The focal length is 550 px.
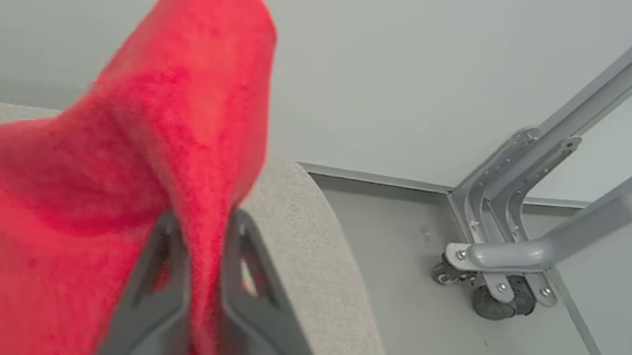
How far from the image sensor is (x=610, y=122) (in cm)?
91.9

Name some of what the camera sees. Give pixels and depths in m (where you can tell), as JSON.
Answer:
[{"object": "red garment", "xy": [36, 301]}, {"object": "caster", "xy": [496, 305], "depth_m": 0.798}]

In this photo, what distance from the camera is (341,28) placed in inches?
26.83

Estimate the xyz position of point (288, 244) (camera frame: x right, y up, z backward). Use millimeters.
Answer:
(-18, -44, -365)

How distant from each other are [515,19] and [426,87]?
0.134 meters

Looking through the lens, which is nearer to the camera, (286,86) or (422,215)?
(286,86)

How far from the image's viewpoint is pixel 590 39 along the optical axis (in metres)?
0.812

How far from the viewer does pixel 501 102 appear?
2.858 ft

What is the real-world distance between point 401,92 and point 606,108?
0.999ft

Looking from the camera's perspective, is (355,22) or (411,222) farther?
(411,222)

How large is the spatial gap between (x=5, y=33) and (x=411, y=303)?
0.608 metres

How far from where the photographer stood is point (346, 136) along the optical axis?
0.842 m

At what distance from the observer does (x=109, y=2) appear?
56.5 centimetres

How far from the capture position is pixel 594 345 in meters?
0.841

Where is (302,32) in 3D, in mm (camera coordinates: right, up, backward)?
(-18, 175, -670)

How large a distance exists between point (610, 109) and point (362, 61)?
1.257 feet

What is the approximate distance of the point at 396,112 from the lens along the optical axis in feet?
2.727

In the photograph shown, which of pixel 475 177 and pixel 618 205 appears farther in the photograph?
pixel 475 177
